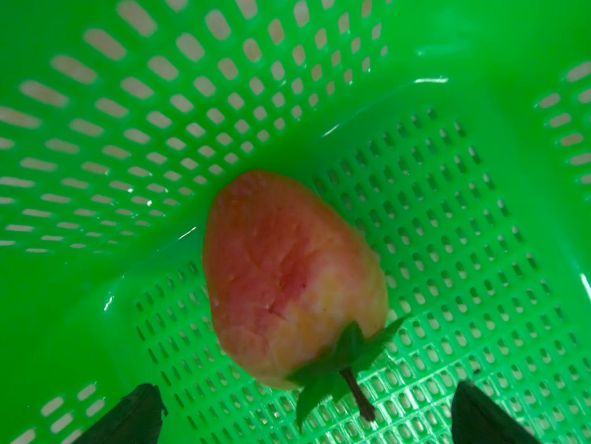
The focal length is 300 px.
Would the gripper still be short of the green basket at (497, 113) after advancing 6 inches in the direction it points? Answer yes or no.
no
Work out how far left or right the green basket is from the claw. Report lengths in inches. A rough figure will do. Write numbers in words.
right three inches
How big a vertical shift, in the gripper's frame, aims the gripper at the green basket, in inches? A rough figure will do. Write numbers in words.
up three inches
